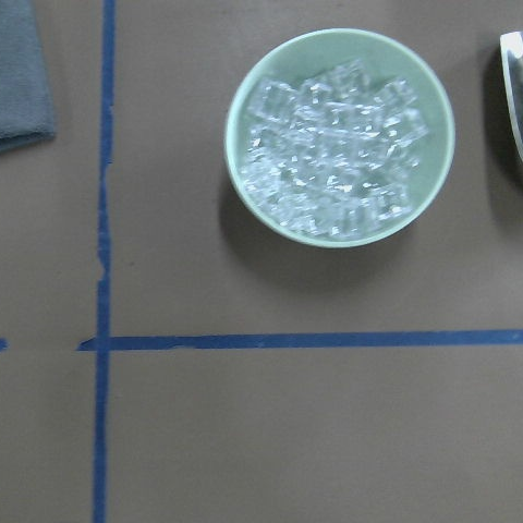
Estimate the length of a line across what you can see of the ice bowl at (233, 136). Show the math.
Physical size ≈ 13.7 cm
Edge pixels: (224, 138), (454, 138)
Size in the image = 454 - 224 = 230 px
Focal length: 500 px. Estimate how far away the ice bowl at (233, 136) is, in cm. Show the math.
Depth = focal length · physical size / size in the image = 500 · 13.7 / 230 = 29.8 cm
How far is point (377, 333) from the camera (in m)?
0.348
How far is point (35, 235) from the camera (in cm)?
37.7
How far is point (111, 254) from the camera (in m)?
0.371
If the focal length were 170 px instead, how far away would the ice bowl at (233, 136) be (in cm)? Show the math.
Depth = focal length · physical size / size in the image = 170 · 13.7 / 230 = 10.1 cm
